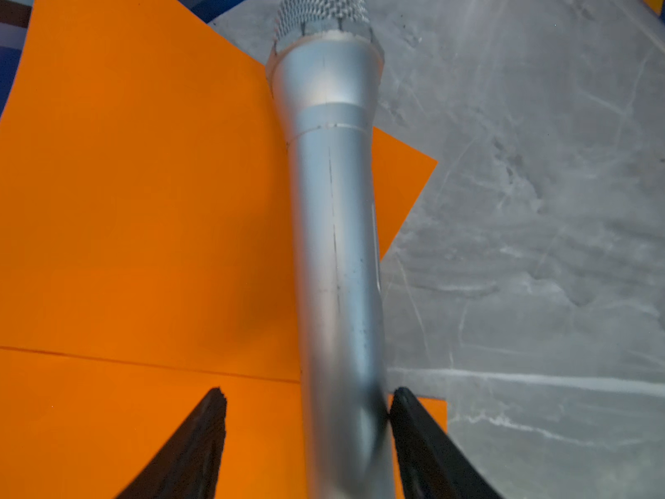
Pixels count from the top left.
Please tell me whether point (x=296, y=461) or point (x=339, y=307) is farther from the camera.
A: point (x=339, y=307) B: point (x=296, y=461)
B
How much distance lies between point (x=296, y=461) and point (x=339, y=307), point to point?
A: 74mm B: 152mm C: 312mm
A
Let me check the distance from point (x=22, y=198) to point (x=422, y=472).
A: 142mm B: 224mm C: 552mm D: 351mm
B
Please identify which of point (x=188, y=482) and point (x=261, y=157) is nearest the camera.
A: point (x=261, y=157) B: point (x=188, y=482)
B
Say the depth of point (x=22, y=198).
A: 279mm B: 142mm C: 548mm D: 72mm
B
Depth reading at point (x=361, y=20)?
A: 180mm B: 110mm C: 67mm
B
